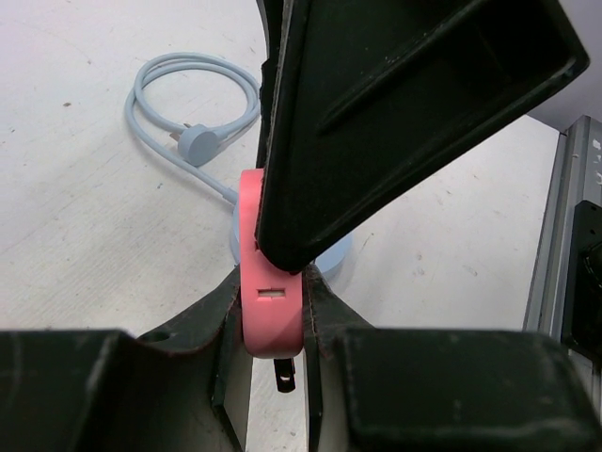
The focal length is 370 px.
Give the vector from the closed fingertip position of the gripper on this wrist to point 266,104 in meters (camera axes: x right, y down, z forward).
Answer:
(-0.006, -0.069, 0.005)

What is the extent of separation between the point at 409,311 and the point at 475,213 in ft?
0.497

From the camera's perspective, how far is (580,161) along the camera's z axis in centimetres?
48.4

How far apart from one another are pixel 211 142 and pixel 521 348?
1.124 feet

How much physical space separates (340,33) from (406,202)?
31.9 cm

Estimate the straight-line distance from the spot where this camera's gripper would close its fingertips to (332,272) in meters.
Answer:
0.172

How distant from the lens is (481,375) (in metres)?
0.032

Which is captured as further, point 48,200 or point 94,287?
point 48,200

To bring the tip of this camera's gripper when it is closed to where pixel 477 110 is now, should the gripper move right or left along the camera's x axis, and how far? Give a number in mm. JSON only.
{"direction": "right", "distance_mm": 47}

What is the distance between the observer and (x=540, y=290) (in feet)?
1.146

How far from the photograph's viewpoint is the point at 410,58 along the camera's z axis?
0.263 feet

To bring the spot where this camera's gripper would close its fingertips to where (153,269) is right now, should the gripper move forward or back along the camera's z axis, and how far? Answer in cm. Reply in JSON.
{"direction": "forward", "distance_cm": 14.0}

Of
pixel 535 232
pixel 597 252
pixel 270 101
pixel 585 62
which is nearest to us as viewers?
pixel 585 62

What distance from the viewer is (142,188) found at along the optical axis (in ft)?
1.081

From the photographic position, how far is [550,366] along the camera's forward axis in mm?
35

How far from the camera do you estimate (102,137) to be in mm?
354

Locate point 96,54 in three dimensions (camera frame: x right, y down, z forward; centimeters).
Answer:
(-22.7, -20.2, 42.0)

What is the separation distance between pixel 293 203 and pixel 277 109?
22mm

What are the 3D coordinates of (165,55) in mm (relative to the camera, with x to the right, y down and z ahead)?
(-150, -203, 427)

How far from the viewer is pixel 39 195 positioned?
30.6 centimetres

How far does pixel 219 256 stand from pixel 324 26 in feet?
0.808

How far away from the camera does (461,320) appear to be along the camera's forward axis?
316 millimetres

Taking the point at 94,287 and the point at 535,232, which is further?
the point at 535,232

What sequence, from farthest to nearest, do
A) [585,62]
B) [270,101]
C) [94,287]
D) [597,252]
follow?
[597,252], [94,287], [270,101], [585,62]

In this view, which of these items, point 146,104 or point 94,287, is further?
point 146,104

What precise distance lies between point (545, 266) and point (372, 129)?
0.372m

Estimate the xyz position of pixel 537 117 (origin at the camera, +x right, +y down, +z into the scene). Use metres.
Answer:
(0.377, -0.174, 0.565)
